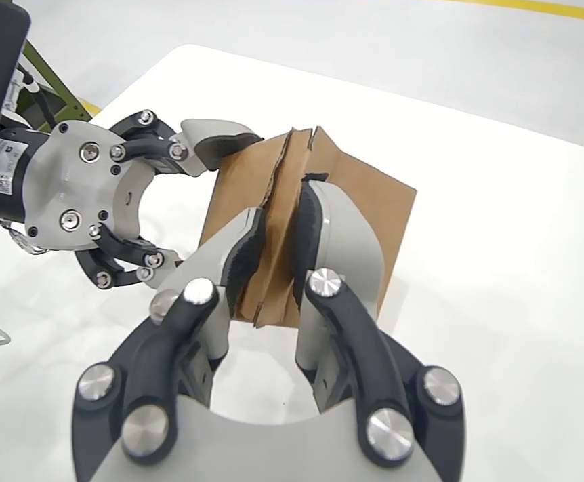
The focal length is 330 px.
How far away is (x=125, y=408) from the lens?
6.4 centimetres

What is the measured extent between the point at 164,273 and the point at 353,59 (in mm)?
1552

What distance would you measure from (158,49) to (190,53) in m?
1.79

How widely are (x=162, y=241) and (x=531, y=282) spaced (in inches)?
12.83

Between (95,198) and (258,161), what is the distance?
9.4 cm

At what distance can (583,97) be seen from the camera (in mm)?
1077

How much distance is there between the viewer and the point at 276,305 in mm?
138

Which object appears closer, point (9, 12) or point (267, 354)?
point (9, 12)

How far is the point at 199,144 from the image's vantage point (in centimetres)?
17.9

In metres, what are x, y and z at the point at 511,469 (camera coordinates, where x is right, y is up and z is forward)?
(0.131, -0.137, 0.201)

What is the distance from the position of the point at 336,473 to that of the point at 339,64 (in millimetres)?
1638

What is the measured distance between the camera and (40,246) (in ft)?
0.55

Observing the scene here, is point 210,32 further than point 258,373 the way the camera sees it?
Yes

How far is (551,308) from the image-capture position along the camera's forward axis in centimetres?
23.2

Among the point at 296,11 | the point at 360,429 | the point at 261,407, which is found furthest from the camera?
the point at 296,11

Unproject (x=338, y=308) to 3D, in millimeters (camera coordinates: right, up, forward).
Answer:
(10, -17, 84)

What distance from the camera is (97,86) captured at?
182.4 cm

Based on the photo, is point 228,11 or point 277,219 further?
point 228,11

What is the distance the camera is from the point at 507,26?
4.396 ft

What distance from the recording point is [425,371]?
3.12 inches

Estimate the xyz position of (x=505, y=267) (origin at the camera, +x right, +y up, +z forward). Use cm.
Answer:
(15.9, -2.1, 25.1)

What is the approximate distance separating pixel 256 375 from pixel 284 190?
6.89 inches

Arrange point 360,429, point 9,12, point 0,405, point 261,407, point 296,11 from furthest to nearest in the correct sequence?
1. point 296,11
2. point 0,405
3. point 261,407
4. point 9,12
5. point 360,429
